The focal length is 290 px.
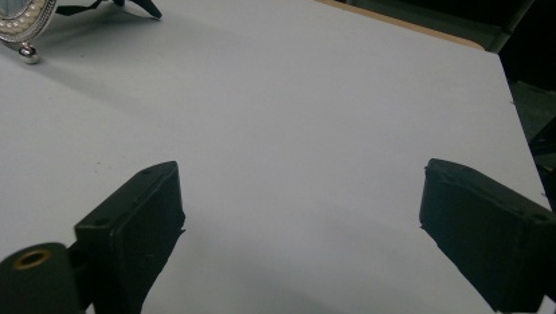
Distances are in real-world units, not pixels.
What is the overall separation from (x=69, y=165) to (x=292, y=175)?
120 mm

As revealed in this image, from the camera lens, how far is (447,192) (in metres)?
0.082

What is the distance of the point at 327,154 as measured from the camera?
19.1cm

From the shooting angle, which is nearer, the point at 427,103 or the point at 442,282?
the point at 442,282

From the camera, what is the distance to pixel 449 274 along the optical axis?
5.66 inches

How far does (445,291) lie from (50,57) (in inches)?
11.78

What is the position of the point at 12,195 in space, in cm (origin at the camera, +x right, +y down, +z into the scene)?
(-12.5, 1.8, 13.5)

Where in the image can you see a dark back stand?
[141, 0]

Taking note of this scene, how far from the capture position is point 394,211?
0.167 meters

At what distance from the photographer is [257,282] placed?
0.413ft

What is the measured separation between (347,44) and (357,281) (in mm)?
265

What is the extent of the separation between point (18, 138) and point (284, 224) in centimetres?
15.4

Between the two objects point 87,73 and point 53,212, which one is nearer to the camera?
point 53,212

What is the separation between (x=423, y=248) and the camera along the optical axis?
152 mm

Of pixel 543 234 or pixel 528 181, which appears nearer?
pixel 543 234

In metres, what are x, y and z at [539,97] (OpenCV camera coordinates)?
(1.567, -0.359, 1.748)

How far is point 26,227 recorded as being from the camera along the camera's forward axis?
126 mm

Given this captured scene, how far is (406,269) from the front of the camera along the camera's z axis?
0.142 meters
